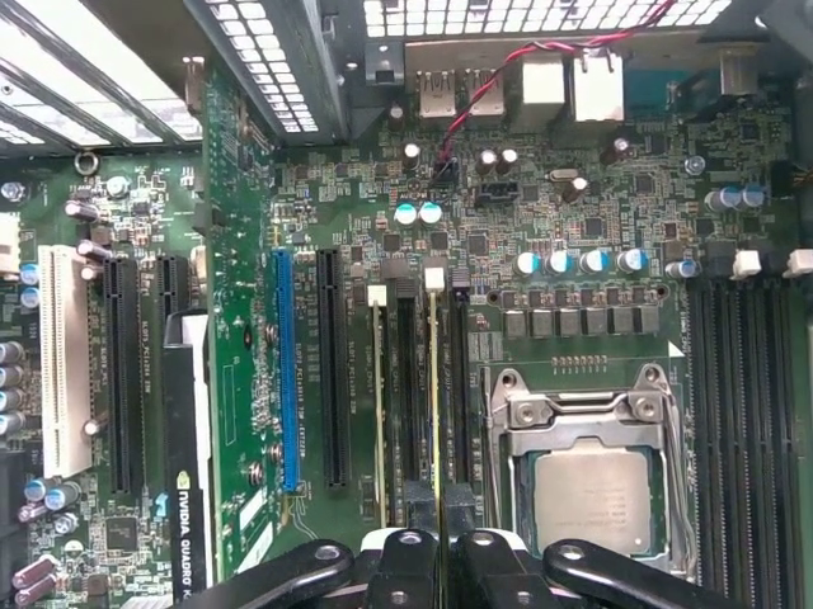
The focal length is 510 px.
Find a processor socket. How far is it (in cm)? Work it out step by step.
Location: (590, 489)
Opposite edges: (488, 476), (684, 469)
Apparent size = √((684 - 488)² + (476 - 469)²) = 196 px
Actual size ≈ 7.6 cm
Depth = focal length × actual size / apparent size = 510 × 7.6 / 196 = 19.8 cm
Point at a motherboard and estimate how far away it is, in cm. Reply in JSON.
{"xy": [572, 227], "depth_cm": 19.8}
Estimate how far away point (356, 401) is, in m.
0.196
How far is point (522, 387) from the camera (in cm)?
19.5
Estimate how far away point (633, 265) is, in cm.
18.9
